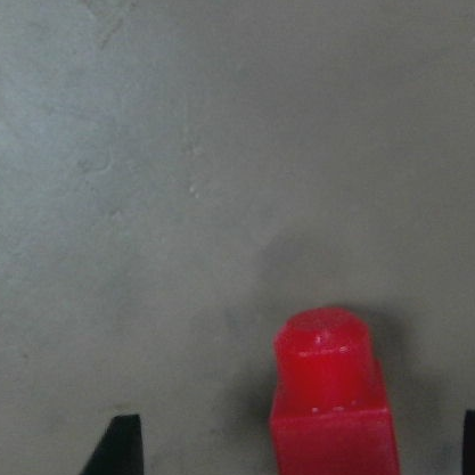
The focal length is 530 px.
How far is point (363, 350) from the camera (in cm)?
13.8
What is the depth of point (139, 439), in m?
0.144
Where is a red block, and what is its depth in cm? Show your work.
Location: (333, 434)
Opposite edges: (271, 422), (388, 403)
Apparent span = sqrt((388 - 271)**2 + (422 - 403)**2) = 119 px
Physical span ~ 3.0 cm
Depth = focal length * physical span / apparent span = 530 * 3.0 / 119 = 13.4 cm
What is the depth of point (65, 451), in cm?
18.0
